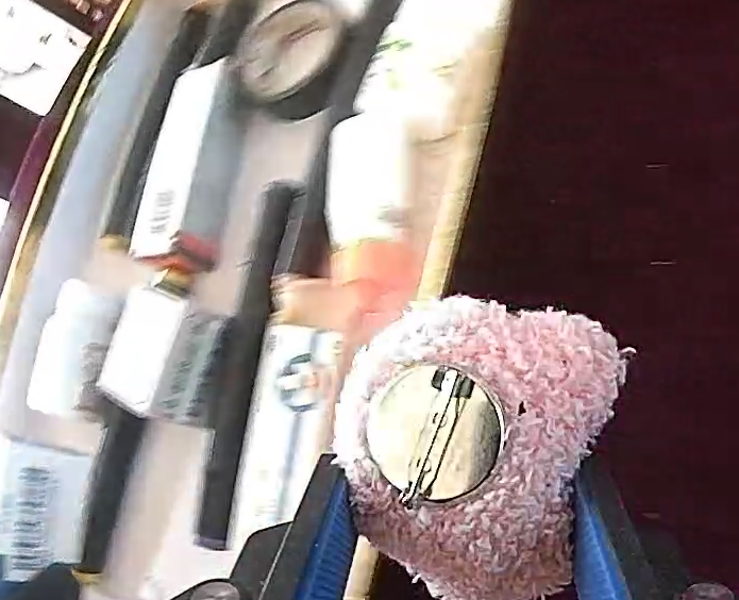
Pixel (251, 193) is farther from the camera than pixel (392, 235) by 2 inches.
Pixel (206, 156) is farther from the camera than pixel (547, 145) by 2 inches.
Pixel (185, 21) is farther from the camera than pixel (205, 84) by 2 inches.
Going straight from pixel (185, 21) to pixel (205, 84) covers 3 inches.
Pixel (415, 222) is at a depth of 9 inches.
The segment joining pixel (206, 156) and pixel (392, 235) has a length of 4 inches.
